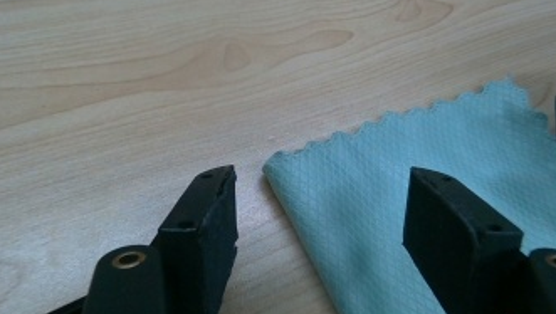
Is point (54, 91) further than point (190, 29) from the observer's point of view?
No

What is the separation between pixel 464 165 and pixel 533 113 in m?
0.05

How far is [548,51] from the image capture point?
7.55 inches

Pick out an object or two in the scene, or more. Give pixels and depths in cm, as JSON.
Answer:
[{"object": "cloth", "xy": [375, 219], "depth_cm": 12.4}]

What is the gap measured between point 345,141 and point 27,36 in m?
0.13

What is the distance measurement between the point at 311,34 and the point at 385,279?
112 millimetres

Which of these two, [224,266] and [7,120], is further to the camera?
[7,120]

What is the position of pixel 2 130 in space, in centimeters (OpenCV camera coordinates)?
(-9.4, -0.9, 12.6)

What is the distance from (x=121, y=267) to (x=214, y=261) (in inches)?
0.75

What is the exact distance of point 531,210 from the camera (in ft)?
0.46

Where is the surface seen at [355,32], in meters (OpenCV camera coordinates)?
(0.037, -0.059, 0.176)

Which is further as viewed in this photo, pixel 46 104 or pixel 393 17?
pixel 393 17

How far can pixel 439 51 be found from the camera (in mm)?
179

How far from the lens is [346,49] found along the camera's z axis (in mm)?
169

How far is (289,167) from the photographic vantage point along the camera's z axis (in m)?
0.13

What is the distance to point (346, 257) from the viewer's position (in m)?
0.12

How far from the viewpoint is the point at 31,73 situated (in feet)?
0.45

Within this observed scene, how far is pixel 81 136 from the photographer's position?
12.9 centimetres
